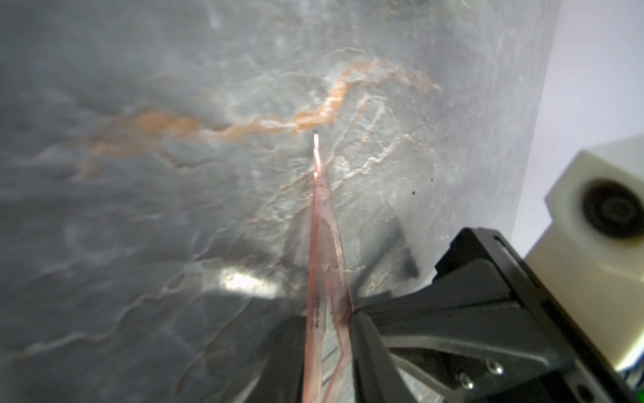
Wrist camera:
Does the surface at (389, 195) lie farther from the camera than the surface at (429, 241)?
no

So which is further, the surface at (411, 52) or the surface at (309, 168)?
surface at (411, 52)

How do the surface at (148, 373) and the surface at (411, 368) compare, which is closer to the camera?
surface at (148, 373)

